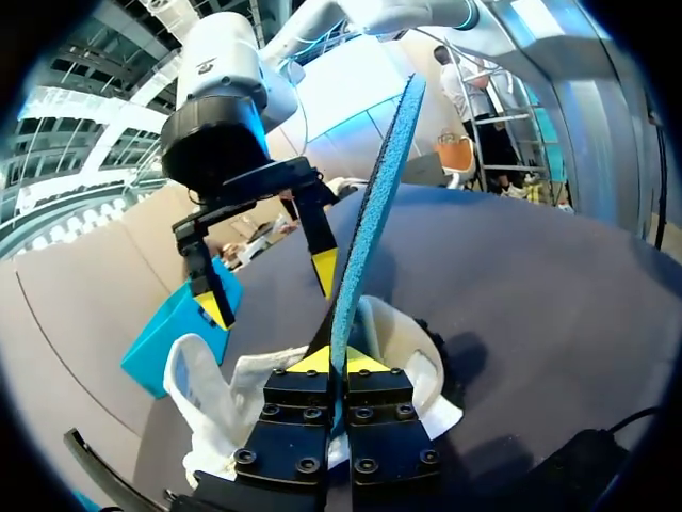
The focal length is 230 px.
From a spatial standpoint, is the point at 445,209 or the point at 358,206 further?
the point at 358,206

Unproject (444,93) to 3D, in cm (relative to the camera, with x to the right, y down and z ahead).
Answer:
(99.9, -158.5, 151.6)

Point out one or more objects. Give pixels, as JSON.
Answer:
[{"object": "insole", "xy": [373, 202]}]

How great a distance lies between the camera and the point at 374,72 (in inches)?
52.36

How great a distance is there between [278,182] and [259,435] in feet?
0.514

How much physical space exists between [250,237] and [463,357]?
6.582 ft

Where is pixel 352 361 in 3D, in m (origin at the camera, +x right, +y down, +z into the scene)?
(0.006, 0.044, 0.093)

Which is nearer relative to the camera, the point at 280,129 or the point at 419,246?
the point at 419,246

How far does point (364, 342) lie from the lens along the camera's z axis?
121 millimetres

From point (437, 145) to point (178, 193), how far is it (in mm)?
2730

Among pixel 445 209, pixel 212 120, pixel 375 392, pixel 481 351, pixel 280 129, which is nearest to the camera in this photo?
pixel 375 392

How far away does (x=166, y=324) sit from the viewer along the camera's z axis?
1.041ft

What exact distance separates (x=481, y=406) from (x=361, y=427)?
0.139m

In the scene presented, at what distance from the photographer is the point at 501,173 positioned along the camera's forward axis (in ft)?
5.184

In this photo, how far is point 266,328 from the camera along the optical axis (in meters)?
0.408

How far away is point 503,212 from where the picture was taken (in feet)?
0.984

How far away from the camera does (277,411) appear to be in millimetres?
62

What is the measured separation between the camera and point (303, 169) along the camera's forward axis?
0.158m
